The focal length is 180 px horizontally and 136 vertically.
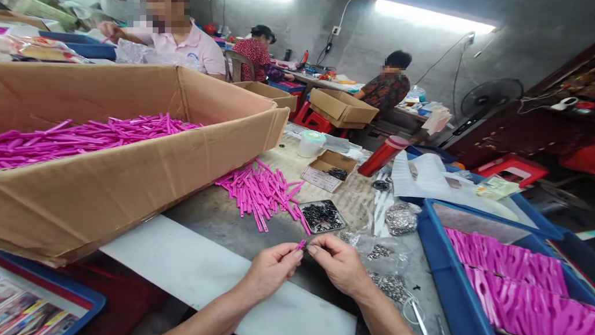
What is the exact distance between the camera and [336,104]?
135.2cm

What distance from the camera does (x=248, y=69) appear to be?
1942 mm

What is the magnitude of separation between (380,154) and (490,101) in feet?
6.575

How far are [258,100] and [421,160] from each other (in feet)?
2.099

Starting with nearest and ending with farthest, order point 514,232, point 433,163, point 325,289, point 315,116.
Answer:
1. point 325,289
2. point 514,232
3. point 433,163
4. point 315,116

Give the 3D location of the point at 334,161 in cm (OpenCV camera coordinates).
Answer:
(12.8, -2.7, 63.0)

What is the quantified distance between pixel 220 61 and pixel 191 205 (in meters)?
1.193

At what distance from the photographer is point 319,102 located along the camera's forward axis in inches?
58.92

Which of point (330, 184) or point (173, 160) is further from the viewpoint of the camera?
point (330, 184)

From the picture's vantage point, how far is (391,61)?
1624 millimetres

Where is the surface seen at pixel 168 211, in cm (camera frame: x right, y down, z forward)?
(-25.5, 11.6, 34.4)

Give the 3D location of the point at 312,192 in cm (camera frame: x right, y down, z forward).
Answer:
(4.1, 9.4, 50.6)

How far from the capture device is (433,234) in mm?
419

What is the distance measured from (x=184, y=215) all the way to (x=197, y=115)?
0.409 meters

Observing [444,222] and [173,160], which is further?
[444,222]

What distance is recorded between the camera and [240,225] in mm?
362

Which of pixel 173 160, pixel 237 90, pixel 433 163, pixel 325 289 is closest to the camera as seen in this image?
pixel 173 160

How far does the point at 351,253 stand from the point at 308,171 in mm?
299

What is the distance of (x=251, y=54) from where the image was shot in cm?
178.2

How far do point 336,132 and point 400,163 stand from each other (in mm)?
1683

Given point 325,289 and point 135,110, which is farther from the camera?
point 135,110

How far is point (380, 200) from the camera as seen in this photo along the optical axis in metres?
0.554

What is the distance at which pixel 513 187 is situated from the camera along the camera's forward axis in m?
0.685
